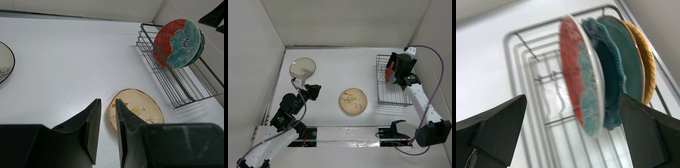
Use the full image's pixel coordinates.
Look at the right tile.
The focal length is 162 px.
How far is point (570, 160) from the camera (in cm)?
35.9
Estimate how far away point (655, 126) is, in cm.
8.0
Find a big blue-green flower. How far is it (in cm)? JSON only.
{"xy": [590, 104], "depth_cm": 28.6}
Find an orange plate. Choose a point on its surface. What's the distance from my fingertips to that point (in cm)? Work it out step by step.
Where the fingertips would meet: pixel (572, 98), depth ~ 14.9 cm
Orange plate: pixel (647, 72), depth ~ 24.2 cm
Forward = object depth - fingertip depth = 24.2 - 14.9 = 9.3 cm
Right of the fingertips ~ 11.1 cm
Down from the fingertips ~ -2.7 cm
Total distance = sqrt(forward**2 + right**2 + down**2) = sqrt(9.3**2 + 11.1**2 + (-2.7)**2) = 14.7 cm
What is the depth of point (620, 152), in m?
0.361
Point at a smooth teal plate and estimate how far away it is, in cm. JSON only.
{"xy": [628, 51], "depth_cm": 21.8}
